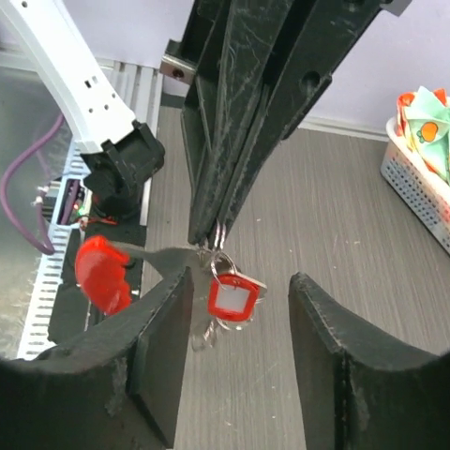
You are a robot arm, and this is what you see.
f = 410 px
Could you tell me how far to the left or right the red plastic tag at [233, 292] is from the fingers? Answer: 0.3 cm left
how far till the fingertips are even with the red plastic tag at [233, 292] Answer: 1.4 cm
